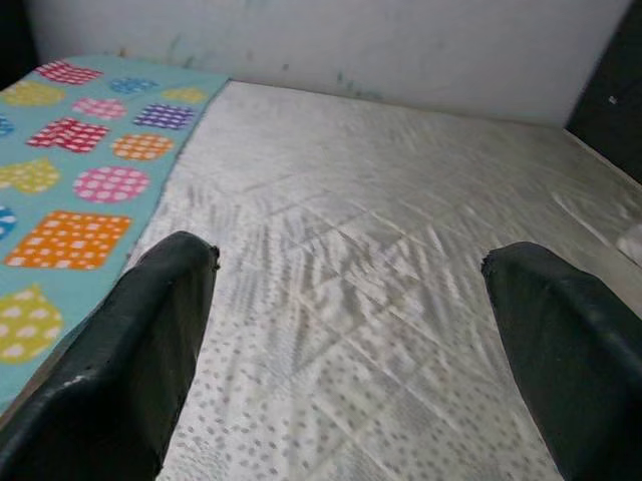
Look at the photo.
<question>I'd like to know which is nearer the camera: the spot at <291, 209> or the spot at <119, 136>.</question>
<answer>The spot at <291, 209>.</answer>
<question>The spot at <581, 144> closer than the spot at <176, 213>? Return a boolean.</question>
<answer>False</answer>
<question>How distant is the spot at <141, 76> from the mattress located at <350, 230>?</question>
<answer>877 mm.</answer>
